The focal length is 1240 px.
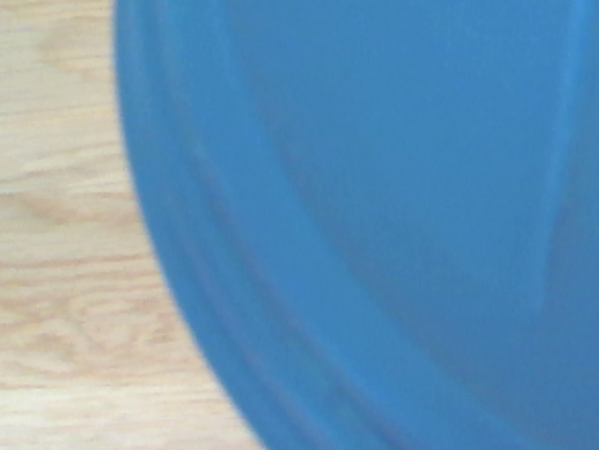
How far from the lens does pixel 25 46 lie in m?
0.342

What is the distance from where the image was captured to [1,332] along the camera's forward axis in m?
0.317

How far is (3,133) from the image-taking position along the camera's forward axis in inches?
13.16

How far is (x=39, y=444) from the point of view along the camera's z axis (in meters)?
0.307

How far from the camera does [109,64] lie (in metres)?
0.338

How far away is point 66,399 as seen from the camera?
0.310 meters

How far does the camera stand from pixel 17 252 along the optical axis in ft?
1.061

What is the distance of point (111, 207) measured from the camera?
32.5 cm

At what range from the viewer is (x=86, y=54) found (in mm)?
340

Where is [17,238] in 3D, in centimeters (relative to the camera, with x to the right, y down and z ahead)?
(-7.2, 0.3, 32.4)
